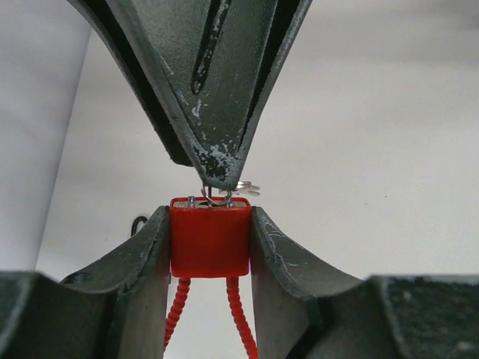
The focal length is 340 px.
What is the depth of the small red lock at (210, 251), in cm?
14.6
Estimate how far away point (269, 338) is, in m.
0.09
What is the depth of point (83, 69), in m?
0.67
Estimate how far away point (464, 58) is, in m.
0.35
